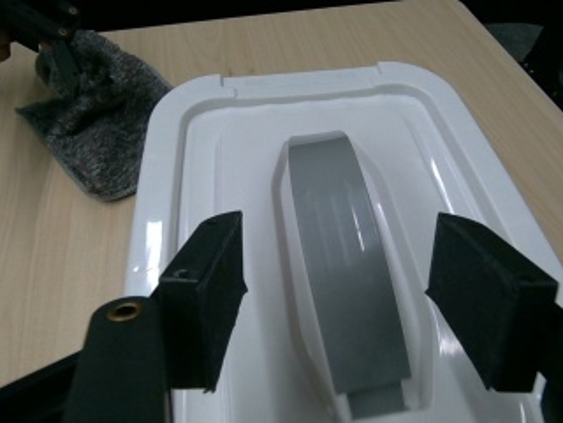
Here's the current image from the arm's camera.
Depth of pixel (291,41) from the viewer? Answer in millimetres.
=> roughly 472mm
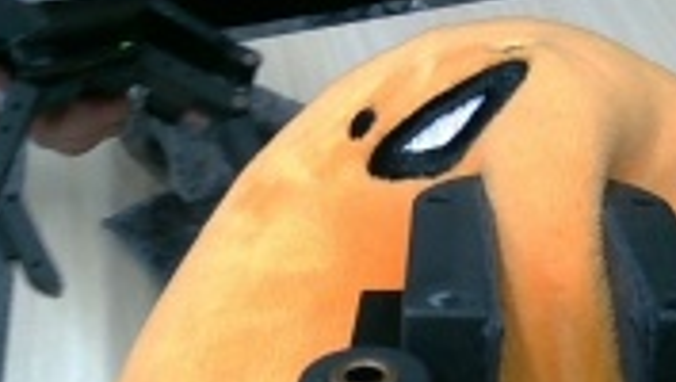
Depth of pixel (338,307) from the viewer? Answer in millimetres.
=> roughly 103mm
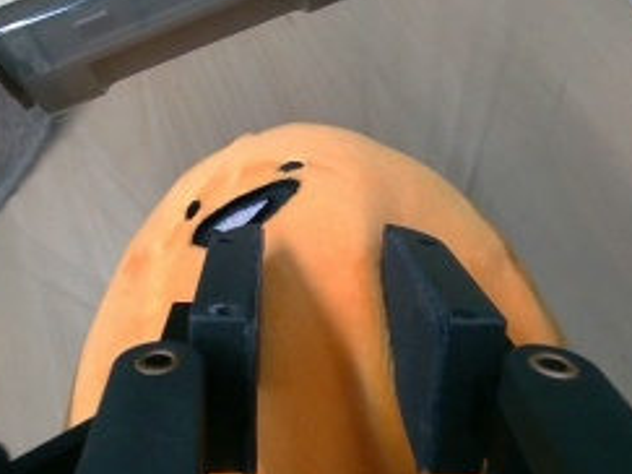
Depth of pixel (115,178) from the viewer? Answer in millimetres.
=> roughly 257mm
